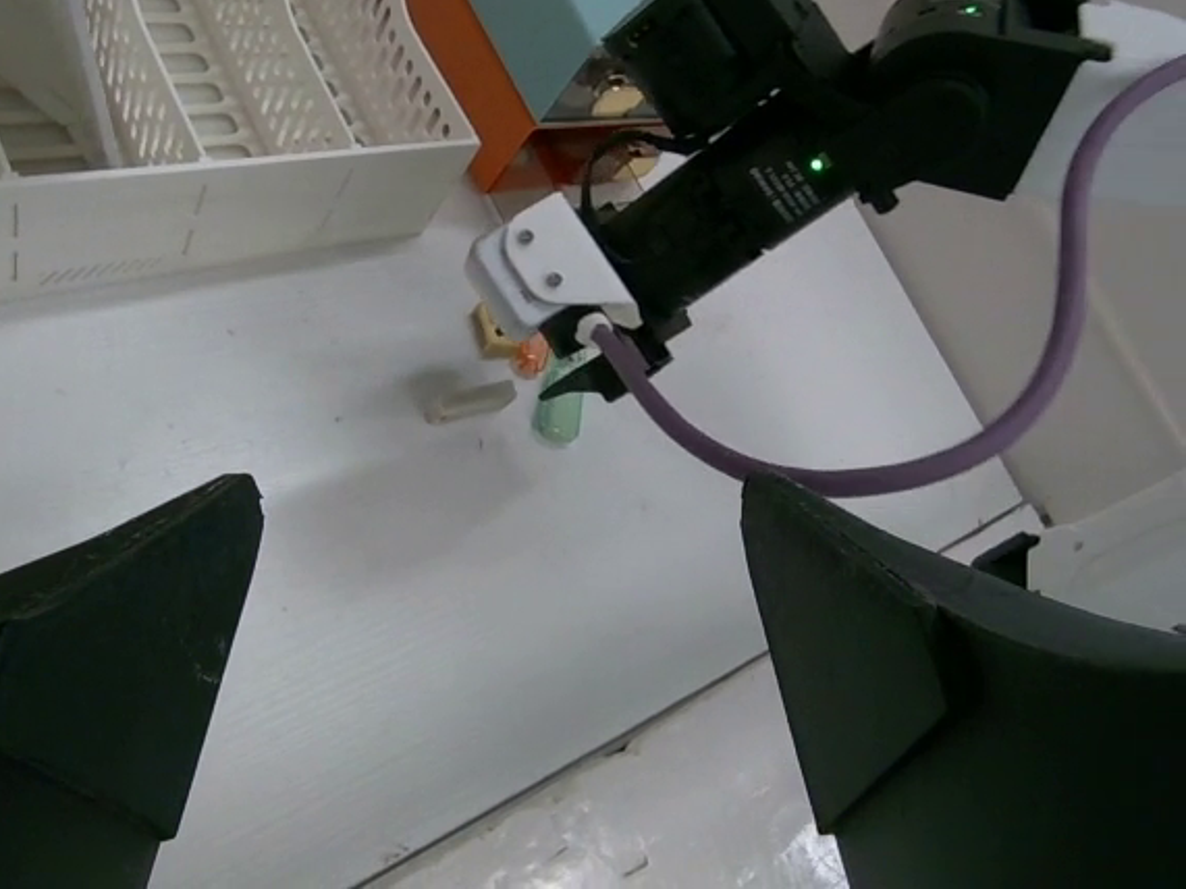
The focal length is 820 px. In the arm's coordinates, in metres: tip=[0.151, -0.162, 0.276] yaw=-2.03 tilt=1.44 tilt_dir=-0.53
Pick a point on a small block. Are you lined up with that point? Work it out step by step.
Small block: pixel (487, 399)
Spot straight below the gripper: (217, 717)
Offset right in the picture ≈ 0.121 m
Offset up in the picture ≈ 0.189 m
Picture right, in the arm's axes = (cos(yaw), sin(yaw)) = (cos(-2.03), sin(-2.03)) = (-0.443, -0.896)
Picture up, in the arm's axes = (-sin(yaw), cos(yaw)) = (0.896, -0.443)
Move = offset right × picture right + offset up × picture up = 0.121 × (-0.443, -0.896) + 0.189 × (0.896, -0.443) = (0.116, -0.192) m
Goal = tip + move = (0.151, -0.162) + (0.116, -0.192) = (0.267, -0.354) m
Length of the move = √(0.116² + (-0.192)²) = 0.224 m
Lined up (within 0.02 m)? 0.224 ≥ 0.02, so no
